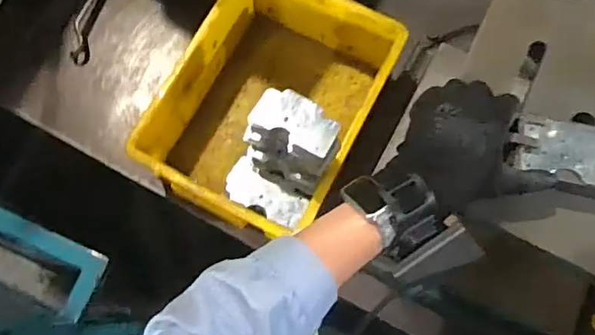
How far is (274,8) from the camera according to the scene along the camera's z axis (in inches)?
31.78

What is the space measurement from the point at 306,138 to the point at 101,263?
38.4 centimetres

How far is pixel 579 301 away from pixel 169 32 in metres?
0.711

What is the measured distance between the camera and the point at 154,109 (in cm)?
68.2

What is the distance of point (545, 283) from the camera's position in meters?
0.680

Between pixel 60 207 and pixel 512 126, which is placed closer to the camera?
pixel 512 126

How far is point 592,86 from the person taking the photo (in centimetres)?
51.9

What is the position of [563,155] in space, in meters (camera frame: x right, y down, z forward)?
(0.233, -0.011, 0.460)

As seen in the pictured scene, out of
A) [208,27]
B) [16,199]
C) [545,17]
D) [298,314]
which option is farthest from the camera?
[16,199]

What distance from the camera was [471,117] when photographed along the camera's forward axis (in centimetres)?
43.0

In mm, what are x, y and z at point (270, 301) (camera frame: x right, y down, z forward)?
(-19, 92, 365)

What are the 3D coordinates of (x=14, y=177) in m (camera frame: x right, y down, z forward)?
(-0.794, 0.028, 1.454)

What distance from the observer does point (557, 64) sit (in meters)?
0.523

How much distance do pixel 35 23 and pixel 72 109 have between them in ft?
0.624

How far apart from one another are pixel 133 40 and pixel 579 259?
2.299 feet

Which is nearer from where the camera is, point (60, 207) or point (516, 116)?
point (516, 116)

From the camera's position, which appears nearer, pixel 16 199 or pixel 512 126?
pixel 512 126

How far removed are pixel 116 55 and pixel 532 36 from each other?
2.020 ft

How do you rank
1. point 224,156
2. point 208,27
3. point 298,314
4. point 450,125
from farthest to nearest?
1. point 224,156
2. point 208,27
3. point 450,125
4. point 298,314

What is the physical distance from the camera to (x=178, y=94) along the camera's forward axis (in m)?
0.718

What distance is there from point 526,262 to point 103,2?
0.757 metres

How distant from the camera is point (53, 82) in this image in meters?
0.813

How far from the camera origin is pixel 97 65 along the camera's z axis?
0.826m
